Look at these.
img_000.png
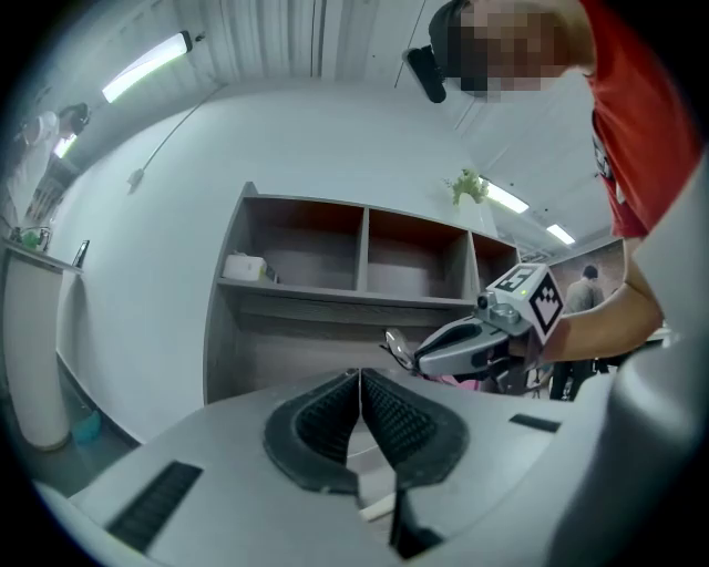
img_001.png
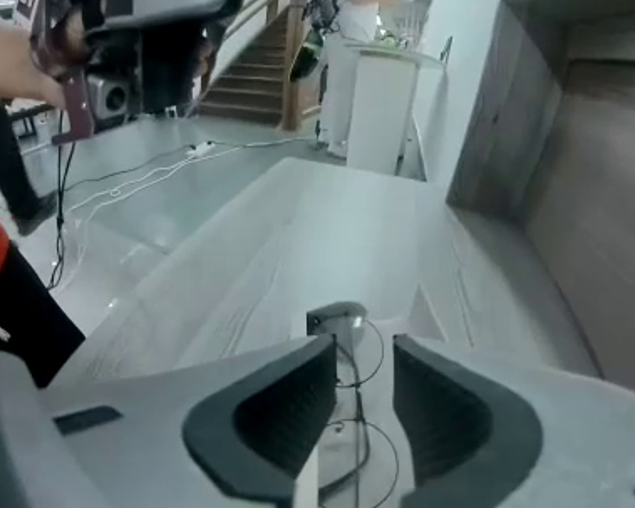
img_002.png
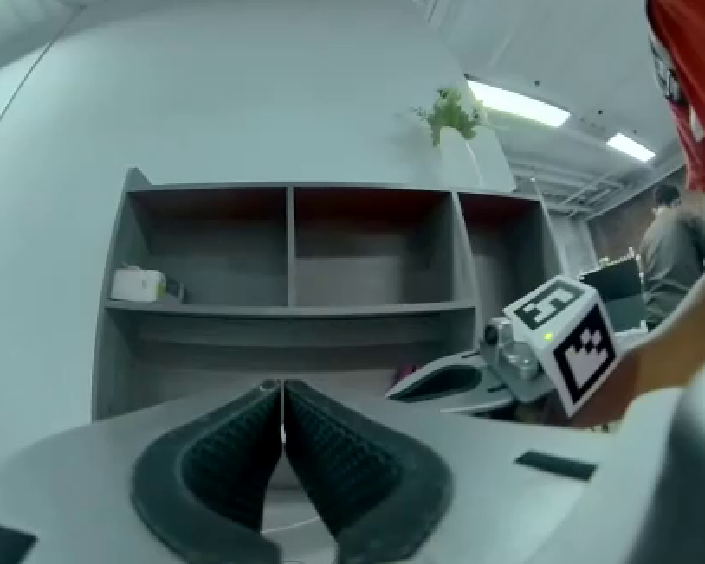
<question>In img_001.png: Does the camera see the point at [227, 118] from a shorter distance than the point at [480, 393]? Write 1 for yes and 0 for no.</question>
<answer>0</answer>
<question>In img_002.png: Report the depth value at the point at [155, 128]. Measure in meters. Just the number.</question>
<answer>0.503</answer>
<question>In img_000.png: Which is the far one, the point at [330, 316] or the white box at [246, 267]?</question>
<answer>point at [330, 316]</answer>
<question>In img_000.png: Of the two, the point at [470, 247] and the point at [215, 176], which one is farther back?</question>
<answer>point at [215, 176]</answer>
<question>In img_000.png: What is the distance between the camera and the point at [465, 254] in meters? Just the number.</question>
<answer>0.426</answer>
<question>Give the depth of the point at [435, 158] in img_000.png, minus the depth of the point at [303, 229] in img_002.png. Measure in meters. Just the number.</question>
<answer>0.152</answer>
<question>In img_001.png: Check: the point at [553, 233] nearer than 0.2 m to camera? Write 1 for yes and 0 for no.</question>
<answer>0</answer>
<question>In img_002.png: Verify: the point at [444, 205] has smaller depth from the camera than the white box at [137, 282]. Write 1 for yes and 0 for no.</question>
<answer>0</answer>
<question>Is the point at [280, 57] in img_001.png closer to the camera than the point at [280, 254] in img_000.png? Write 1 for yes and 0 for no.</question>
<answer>0</answer>
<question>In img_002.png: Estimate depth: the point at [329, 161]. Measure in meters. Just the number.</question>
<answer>0.593</answer>
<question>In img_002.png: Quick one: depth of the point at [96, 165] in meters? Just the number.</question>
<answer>0.441</answer>
